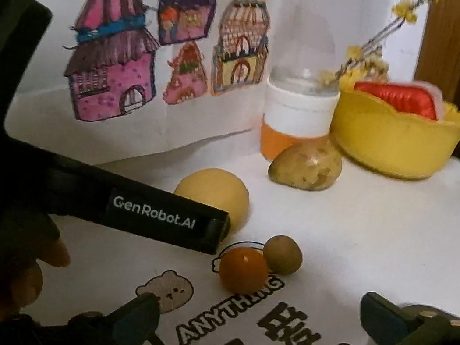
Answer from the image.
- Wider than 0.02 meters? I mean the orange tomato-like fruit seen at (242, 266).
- yes
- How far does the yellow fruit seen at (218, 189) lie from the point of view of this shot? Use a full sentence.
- The yellow fruit seen at (218, 189) is at a depth of 0.23 meters.
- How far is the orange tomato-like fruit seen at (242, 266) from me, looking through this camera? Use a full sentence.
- The camera sees the orange tomato-like fruit seen at (242, 266) at a depth of 0.21 meters.
